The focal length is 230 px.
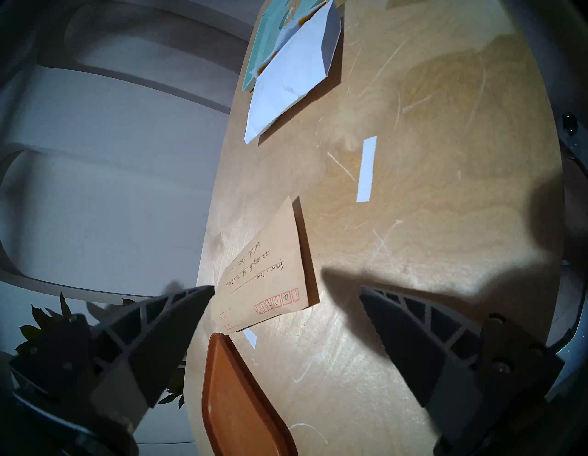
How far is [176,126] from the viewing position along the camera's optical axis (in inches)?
50.76

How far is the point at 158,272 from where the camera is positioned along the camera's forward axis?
1.42 metres

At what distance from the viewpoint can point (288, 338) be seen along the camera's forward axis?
0.19 metres

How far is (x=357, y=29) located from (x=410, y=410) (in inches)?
11.14

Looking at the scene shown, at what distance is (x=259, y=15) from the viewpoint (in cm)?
58.3

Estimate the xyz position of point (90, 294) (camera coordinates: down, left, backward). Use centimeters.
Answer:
(40.5, 119.4, -113.7)

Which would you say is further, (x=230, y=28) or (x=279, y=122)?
(x=230, y=28)

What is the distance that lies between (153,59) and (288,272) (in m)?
1.95

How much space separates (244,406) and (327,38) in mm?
385

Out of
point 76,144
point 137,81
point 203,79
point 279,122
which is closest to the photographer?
point 279,122

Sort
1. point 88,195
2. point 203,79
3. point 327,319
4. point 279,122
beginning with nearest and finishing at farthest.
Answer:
1. point 327,319
2. point 279,122
3. point 88,195
4. point 203,79

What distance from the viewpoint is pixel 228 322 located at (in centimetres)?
25.0

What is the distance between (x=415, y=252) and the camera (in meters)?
0.11

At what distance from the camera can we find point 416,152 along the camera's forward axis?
116mm

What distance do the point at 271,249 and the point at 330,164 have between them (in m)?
0.09

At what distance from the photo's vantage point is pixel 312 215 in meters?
0.19

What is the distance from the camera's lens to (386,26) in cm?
14.6

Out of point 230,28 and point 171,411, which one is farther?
point 230,28

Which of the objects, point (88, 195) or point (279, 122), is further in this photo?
point (88, 195)

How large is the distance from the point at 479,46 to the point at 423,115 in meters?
0.05

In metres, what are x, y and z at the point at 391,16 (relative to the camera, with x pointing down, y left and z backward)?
(-0.166, -0.080, -0.142)

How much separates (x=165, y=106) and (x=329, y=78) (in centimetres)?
144.3

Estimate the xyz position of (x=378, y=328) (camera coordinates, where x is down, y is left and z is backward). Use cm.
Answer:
(4.4, -3.8, -9.3)
